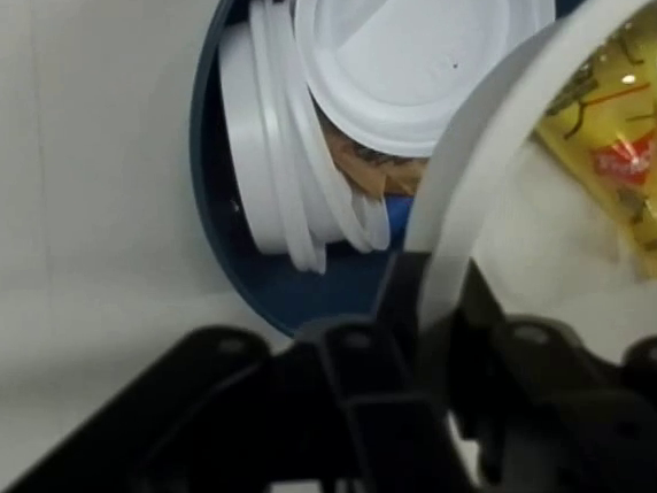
Q1. What's the straight distance from the wrapper at pixel (623, 159) over to the lids at pixel (426, 7)? Answer in cm.
A1. 12.4 centimeters

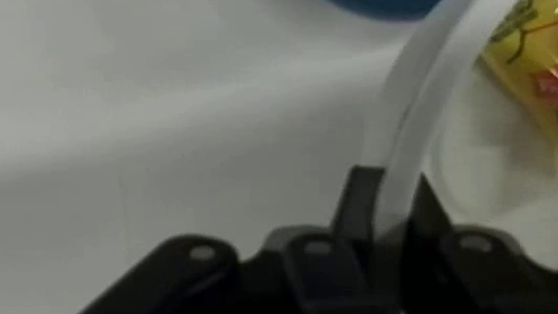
Q2. What's the straight distance from the spot at (540, 310) over to the spot at (95, 181)? Answer in cm.
A2. 27.2 centimeters

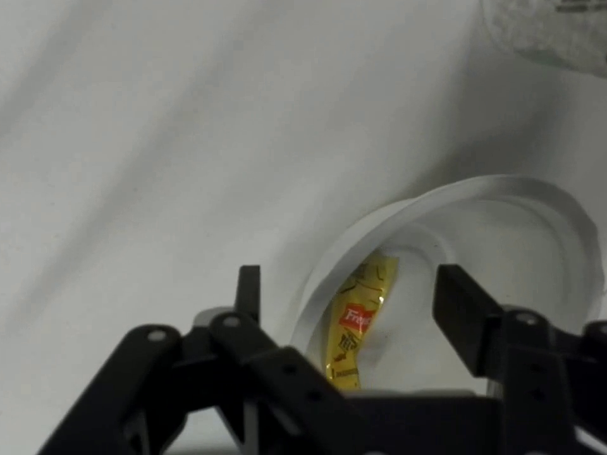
Q3. What's the straight distance from the yellow packet at pixel (361, 316) over to the spot at (236, 135)? Answer in cm.
A3. 10.2 centimeters

